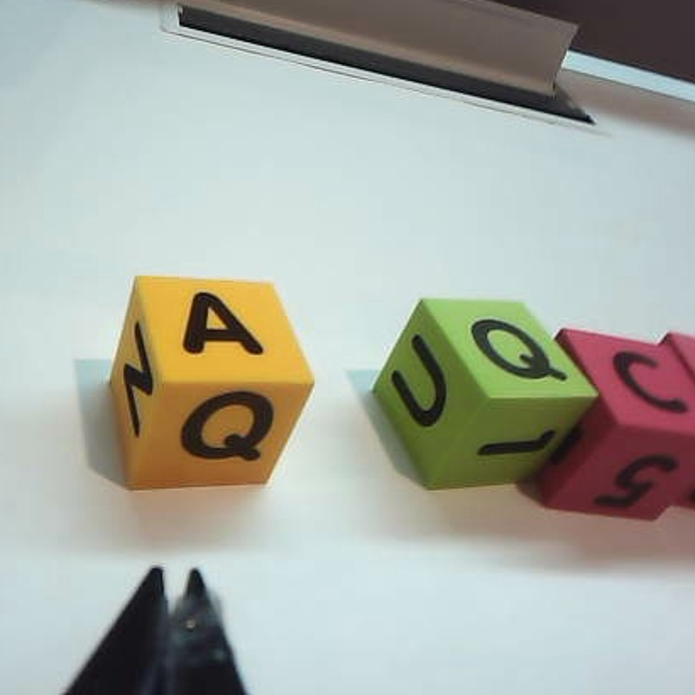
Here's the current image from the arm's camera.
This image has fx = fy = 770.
If we keep only the pixel columns to the right of the lime green block at [479, 391]'s center, is the pink-red block at [651, 437]'s center kept?
Yes
After rotating the image 180 degrees, is the pink-red block at [651, 437] on the left or right of the lime green block at [479, 391]?
Left
